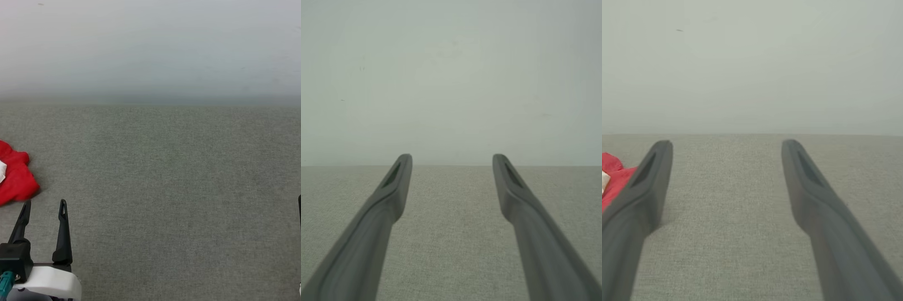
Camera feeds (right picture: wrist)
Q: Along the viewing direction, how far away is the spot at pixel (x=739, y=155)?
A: 418 millimetres.
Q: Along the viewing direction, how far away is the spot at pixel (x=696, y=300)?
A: 224 millimetres.
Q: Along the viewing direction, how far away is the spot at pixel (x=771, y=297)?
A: 228 millimetres.
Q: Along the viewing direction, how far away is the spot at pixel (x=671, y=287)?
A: 232 millimetres.
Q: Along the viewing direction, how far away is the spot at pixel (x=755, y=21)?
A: 562 millimetres.
